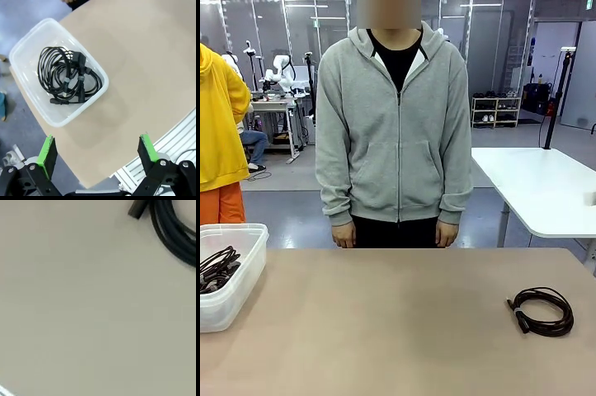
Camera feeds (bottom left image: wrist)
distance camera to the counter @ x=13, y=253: 35 cm
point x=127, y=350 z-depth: 33 cm
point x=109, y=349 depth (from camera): 34 cm
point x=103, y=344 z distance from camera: 34 cm
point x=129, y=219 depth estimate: 32 cm
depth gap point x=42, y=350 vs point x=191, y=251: 5 cm
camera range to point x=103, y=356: 34 cm
